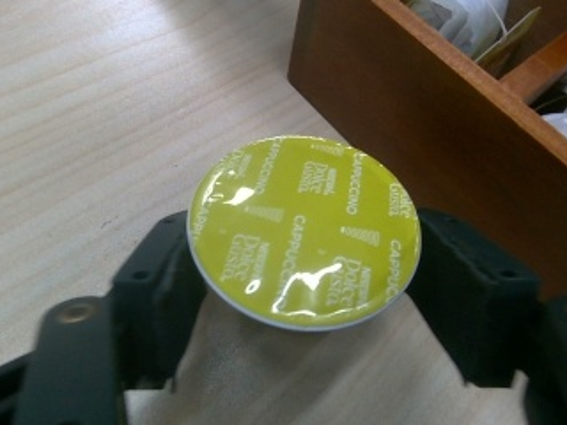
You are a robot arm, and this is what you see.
Under 6 cm from the camera, the point at x=98, y=179?

No

Check whether the point at x=374, y=397 lies at a greater depth than the point at x=319, y=169.

Yes

Where in the image do you see a yellow-lidded cappuccino capsule, and how far from the camera (in centimeters)? Not visible? Then just say can't see it.

x=303, y=232, 7.7 cm

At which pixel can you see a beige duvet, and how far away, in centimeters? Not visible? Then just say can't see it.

can't see it

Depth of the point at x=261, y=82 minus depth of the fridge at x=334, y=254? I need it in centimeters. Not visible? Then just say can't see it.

can't see it

